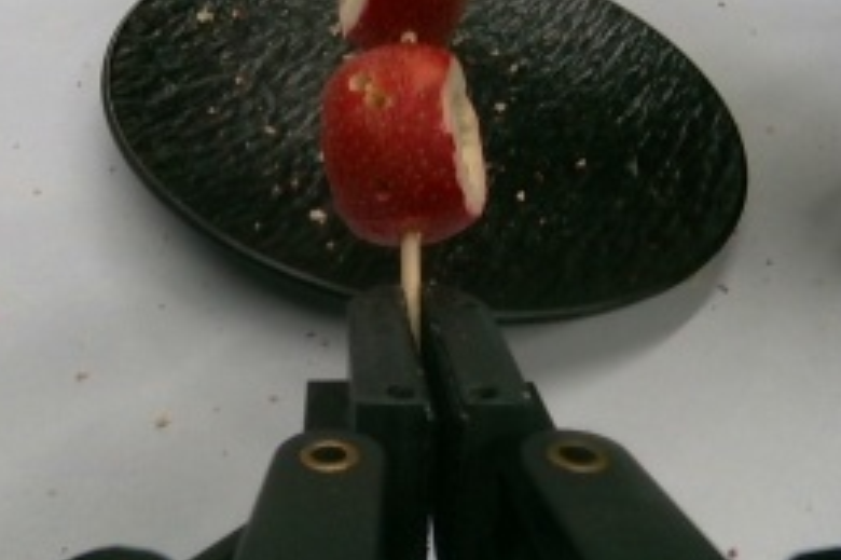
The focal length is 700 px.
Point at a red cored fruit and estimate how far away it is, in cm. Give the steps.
Pixel: (399, 118)
Edges: (386, 45), (414, 231)
Size in the image = √((414 − 386)² + (231 − 45)²) = 188 px
Physical size ≈ 2.3 cm
Distance = focal length × physical size ÷ size in the image = 700 × 2.3 ÷ 188 = 8.6 cm
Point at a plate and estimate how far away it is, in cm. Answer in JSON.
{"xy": [612, 150], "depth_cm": 23.5}
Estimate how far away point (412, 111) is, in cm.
8.4
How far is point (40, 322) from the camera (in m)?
0.180
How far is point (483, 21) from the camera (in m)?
0.282
